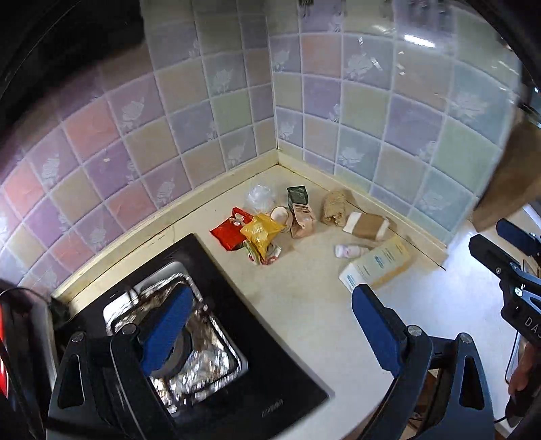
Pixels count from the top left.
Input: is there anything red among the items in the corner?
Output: yes, there's a red packet in the group.
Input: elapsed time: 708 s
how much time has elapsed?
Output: 708 s
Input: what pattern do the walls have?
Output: a grid of pastel square tiles, some with a floral motif
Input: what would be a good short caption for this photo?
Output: robot gripper over a cluttered kitchen corner
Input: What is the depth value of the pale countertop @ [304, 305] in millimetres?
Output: Looks like 323 mm.
